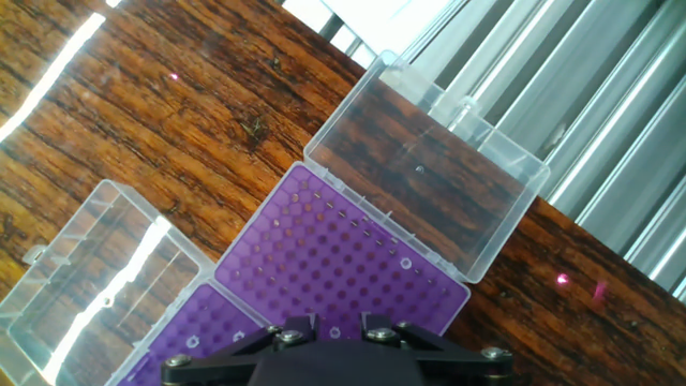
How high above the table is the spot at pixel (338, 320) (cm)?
It's 4.5 centimeters up.

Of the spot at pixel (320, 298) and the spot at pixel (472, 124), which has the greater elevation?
It's the spot at pixel (320, 298).

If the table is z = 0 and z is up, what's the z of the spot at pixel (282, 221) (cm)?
Its height is 4.4 centimeters.

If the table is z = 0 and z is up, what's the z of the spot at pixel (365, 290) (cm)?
Its height is 4.5 centimeters.

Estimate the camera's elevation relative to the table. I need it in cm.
It's 31.4 centimeters up.

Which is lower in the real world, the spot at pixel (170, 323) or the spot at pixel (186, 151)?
The spot at pixel (186, 151) is lower.

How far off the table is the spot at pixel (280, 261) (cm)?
Its height is 4.4 centimeters.

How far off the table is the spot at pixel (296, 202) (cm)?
It's 4.4 centimeters up.

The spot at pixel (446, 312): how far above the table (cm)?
Its height is 4.6 centimeters.

